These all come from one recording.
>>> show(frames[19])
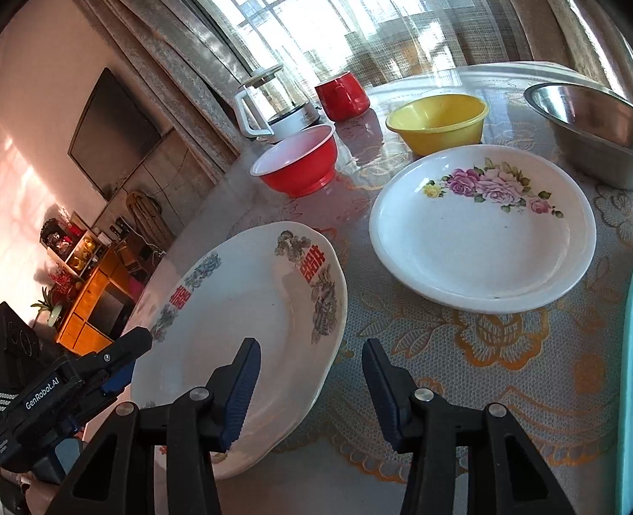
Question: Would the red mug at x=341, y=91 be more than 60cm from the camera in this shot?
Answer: no

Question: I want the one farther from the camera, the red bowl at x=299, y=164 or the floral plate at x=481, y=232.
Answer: The red bowl, I'd say.

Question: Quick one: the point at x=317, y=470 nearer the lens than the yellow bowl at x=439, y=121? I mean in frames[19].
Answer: yes

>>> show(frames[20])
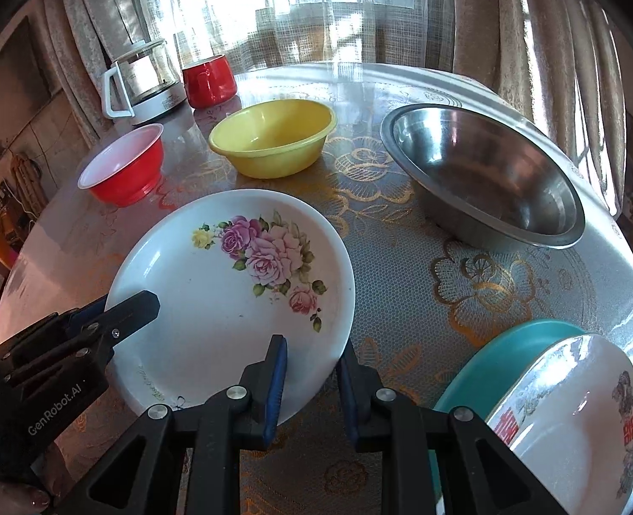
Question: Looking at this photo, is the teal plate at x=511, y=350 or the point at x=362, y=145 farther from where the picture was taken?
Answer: Looks like the point at x=362, y=145.

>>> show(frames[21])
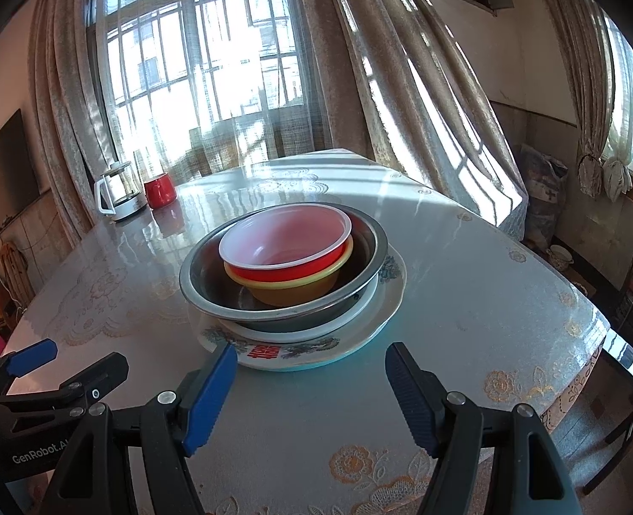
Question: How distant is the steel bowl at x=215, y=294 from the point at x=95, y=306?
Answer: They're about 27.4cm apart.

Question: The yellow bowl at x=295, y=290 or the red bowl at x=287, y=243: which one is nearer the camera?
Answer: The yellow bowl, by the look of it.

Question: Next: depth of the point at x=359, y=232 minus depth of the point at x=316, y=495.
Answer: It's 12.0cm farther away.

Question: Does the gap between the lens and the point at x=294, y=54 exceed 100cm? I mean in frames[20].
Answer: no

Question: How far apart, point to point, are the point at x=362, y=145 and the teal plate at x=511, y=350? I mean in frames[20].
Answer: I'd say 22.6cm.

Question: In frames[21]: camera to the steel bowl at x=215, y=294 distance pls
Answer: I'd say 20.2cm.

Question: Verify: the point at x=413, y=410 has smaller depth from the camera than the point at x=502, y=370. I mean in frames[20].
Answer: yes

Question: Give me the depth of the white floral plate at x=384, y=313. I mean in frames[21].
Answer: Approximately 17.7cm.

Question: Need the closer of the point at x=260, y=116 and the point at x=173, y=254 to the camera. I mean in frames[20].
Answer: I'd say the point at x=173, y=254.

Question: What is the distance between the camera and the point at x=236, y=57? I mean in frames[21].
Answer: About 87.4cm from the camera.

